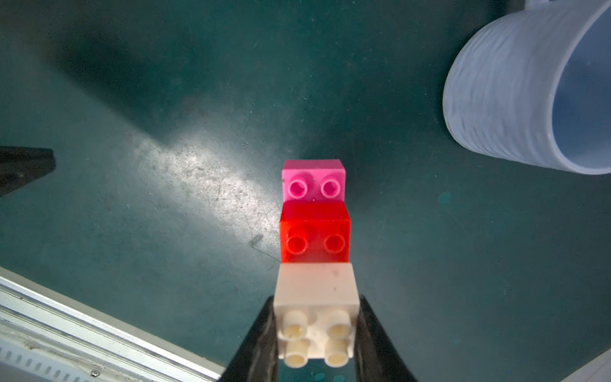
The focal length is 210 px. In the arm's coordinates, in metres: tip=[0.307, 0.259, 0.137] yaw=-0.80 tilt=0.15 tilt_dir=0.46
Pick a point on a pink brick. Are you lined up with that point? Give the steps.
Pink brick: pixel (312, 179)
Going straight down, the gripper lands at: (310, 310)
Offset right in the image ≈ 0.002 m
Offset up in the image ≈ 0.047 m
Image right, in the arm's axes = (cos(yaw), sin(yaw)) = (cos(-0.80), sin(-0.80)) = (0.697, -0.717)
Image up, in the arm's axes = (-sin(yaw), cos(yaw)) = (0.717, 0.697)
Move = offset right × image right + offset up × image up = 0.002 × (0.697, -0.717) + 0.047 × (0.717, 0.697) = (0.035, 0.031) m
Target = tip + move = (0.307, 0.259) + (0.035, 0.031) = (0.342, 0.290) m
Distance to move = √(0.035² + 0.031²) = 0.047 m
Lined up (within 0.02 m)? 0.047 ≥ 0.02, so no
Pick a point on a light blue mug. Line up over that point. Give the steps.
Light blue mug: pixel (527, 92)
Going straight down, the gripper lands at: (310, 310)
Offset right in the image ≈ 0.120 m
Offset up in the image ≈ 0.087 m
Image right, in the arm's axes = (cos(yaw), sin(yaw)) = (cos(-0.80), sin(-0.80)) = (0.697, -0.717)
Image up, in the arm's axes = (-sin(yaw), cos(yaw)) = (0.717, 0.697)
Move = offset right × image right + offset up × image up = 0.120 × (0.697, -0.717) + 0.087 × (0.717, 0.697) = (0.146, -0.025) m
Target = tip + move = (0.307, 0.259) + (0.146, -0.025) = (0.453, 0.234) m
Distance to move = √(0.146² + (-0.025)²) = 0.148 m
Lined up to begin with (within 0.02 m)? 0.148 ≥ 0.02, so no
